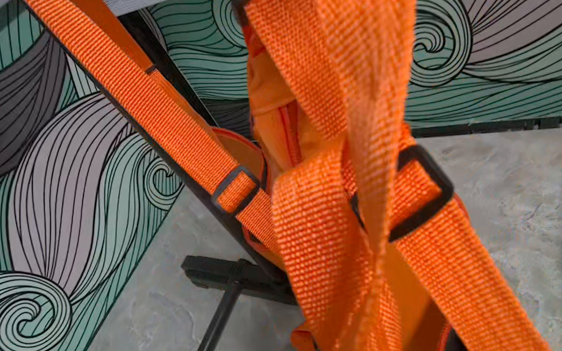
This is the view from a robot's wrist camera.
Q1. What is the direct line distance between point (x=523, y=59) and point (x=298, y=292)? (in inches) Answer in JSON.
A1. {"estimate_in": 21.9}

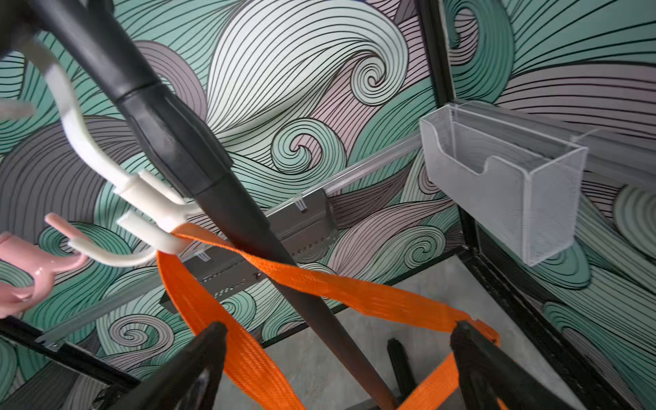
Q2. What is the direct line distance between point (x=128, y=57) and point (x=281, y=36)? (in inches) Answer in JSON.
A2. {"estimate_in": 16.3}

